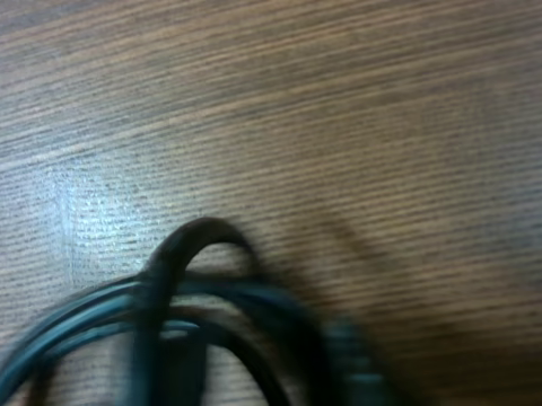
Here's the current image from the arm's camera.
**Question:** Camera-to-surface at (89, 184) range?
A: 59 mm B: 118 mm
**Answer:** B: 118 mm

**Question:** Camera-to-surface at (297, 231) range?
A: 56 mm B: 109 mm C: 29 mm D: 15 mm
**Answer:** B: 109 mm

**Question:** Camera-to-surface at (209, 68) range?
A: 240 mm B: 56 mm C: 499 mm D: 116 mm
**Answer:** D: 116 mm

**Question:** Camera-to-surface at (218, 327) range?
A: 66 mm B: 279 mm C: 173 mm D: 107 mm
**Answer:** D: 107 mm

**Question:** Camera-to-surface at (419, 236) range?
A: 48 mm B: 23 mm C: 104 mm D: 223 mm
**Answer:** C: 104 mm

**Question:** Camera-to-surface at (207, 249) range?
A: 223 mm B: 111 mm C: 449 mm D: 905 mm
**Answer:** B: 111 mm

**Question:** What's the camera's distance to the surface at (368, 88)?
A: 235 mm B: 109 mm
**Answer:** B: 109 mm

